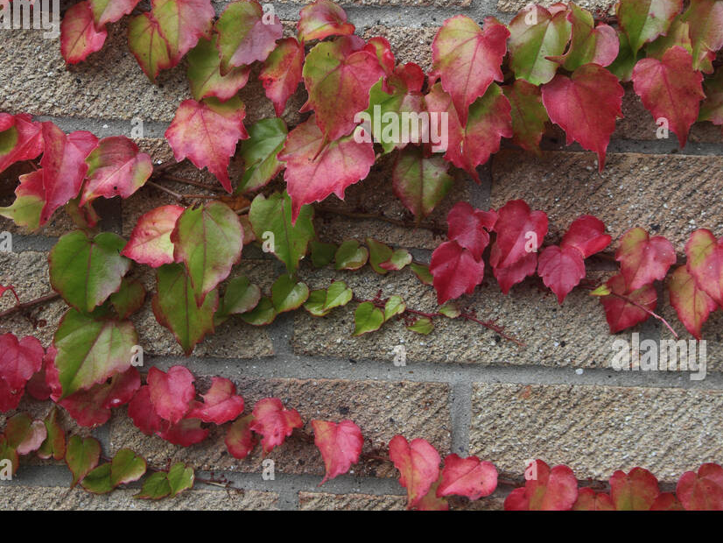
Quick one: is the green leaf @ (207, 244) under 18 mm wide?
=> Nope
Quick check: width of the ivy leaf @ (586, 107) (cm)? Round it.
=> 4
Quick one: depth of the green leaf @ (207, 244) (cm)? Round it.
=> 44
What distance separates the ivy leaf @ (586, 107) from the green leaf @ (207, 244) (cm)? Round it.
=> 23
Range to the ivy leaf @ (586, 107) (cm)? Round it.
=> 43
